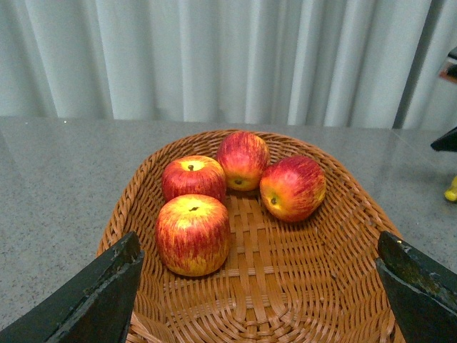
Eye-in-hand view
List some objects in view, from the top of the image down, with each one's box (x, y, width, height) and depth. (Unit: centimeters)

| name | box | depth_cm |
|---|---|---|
| white curtain | [0, 0, 457, 129] | 59.9 |
| brown wicker basket | [97, 130, 307, 213] | 25.9 |
| red apple | [216, 131, 54, 60] | 34.1 |
| red apple | [161, 155, 65, 48] | 29.8 |
| red apple | [260, 156, 66, 66] | 29.0 |
| small yellow object | [444, 176, 13, 26] | 39.2 |
| red apple | [155, 194, 76, 83] | 22.9 |

